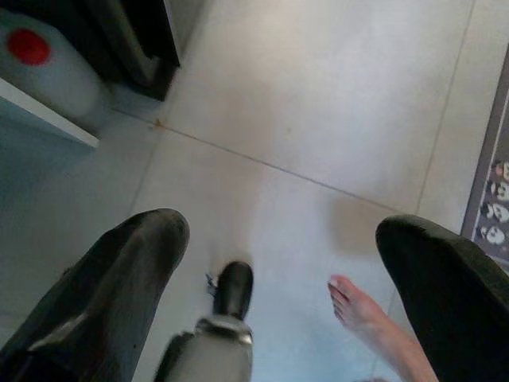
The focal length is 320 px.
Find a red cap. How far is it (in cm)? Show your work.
Position in the image: (32, 48)
Edges: (18, 60), (39, 36)
Size in the image = √((39 - 18)² + (60 - 36)²) = 32 px
Real size ≈ 4.3 cm
Depth = focal length · real size / size in the image = 320 · 4.3 / 32 = 43.0 cm
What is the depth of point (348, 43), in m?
0.73
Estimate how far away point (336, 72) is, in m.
0.72
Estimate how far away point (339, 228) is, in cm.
69.1
